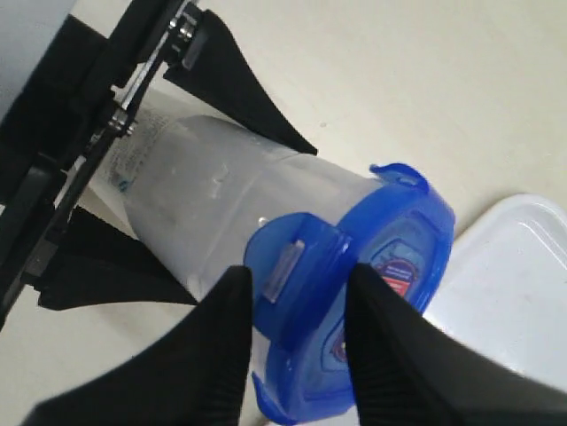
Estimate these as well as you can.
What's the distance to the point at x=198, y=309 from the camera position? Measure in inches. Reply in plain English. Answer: The point at x=198, y=309 is at a depth of 3.5 inches.
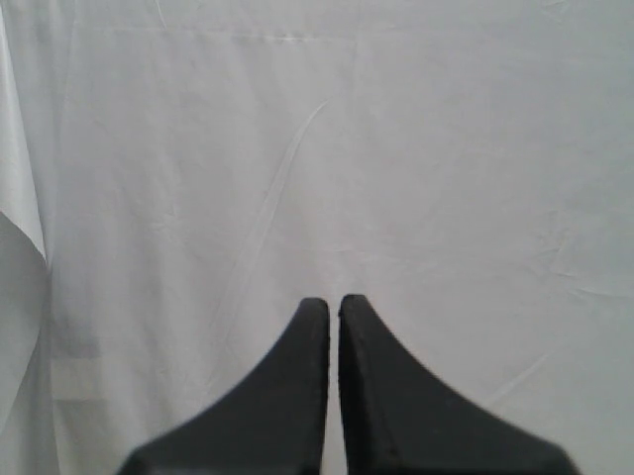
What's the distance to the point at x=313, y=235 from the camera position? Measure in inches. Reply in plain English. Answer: The point at x=313, y=235 is at a depth of 28.5 inches.
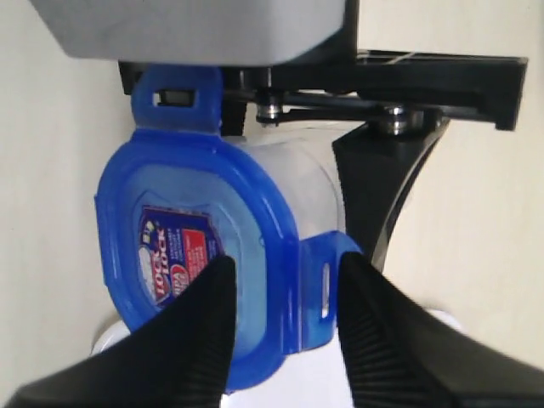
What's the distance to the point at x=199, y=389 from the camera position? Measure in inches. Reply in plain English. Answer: The point at x=199, y=389 is at a depth of 2.7 inches.
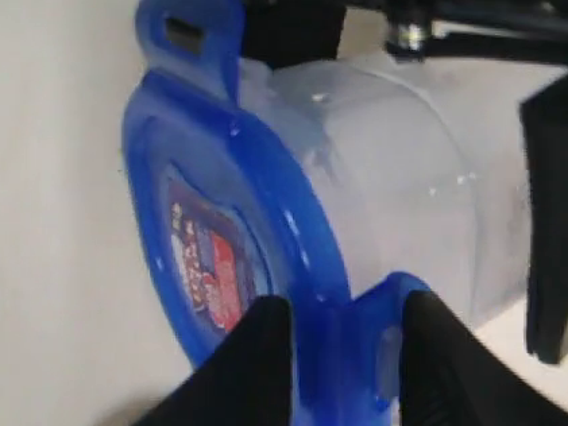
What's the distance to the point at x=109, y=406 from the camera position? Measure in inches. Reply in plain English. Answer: The point at x=109, y=406 is at a depth of 9.8 inches.
